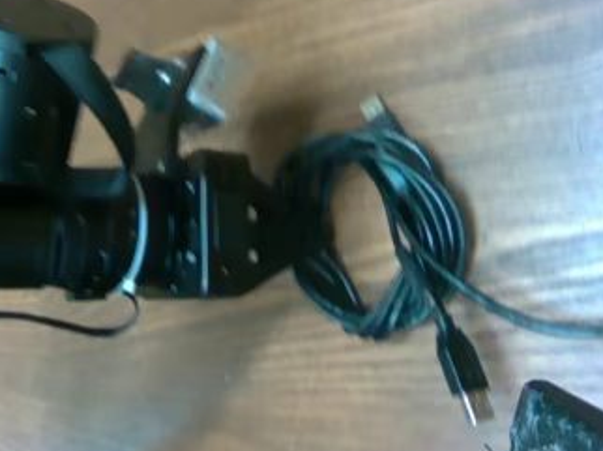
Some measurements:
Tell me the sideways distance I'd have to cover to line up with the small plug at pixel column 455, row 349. Just about 11.0 cm to the right.
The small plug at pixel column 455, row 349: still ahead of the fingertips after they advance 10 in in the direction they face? no
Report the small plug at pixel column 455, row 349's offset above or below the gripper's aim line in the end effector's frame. Move the gripper 11.7 cm down.
